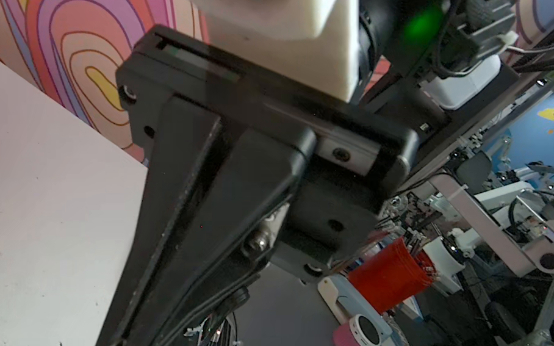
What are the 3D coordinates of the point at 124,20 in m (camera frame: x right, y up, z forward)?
(-0.253, 0.233, 0.653)

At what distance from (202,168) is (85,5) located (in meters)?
0.643

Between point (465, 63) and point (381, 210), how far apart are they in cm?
13.3

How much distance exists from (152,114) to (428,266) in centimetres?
83.3

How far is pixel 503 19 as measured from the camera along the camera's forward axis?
0.249 meters

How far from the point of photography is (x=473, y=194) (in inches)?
30.42

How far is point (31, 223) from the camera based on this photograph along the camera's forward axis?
1.511 feet

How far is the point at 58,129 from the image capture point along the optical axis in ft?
2.006

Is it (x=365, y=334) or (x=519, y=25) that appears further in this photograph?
(x=365, y=334)

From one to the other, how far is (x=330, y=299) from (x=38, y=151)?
598 millimetres

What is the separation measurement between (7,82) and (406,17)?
0.612m

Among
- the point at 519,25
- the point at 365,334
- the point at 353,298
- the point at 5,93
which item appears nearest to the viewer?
the point at 5,93

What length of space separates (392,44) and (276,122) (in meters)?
0.132

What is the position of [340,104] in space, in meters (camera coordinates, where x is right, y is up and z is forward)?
(0.018, 0.020, 0.142)

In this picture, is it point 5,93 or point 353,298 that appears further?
point 353,298

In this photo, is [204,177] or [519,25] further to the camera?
[519,25]

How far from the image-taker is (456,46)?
0.783 ft

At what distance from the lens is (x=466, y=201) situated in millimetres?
767

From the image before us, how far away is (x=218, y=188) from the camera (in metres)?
0.121

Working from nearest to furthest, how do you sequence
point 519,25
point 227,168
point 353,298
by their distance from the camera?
1. point 227,168
2. point 519,25
3. point 353,298

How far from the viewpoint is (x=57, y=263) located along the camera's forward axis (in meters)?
0.452

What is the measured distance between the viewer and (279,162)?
124 millimetres

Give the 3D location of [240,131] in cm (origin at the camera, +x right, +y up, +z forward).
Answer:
(-1.3, 1.2, 13.2)
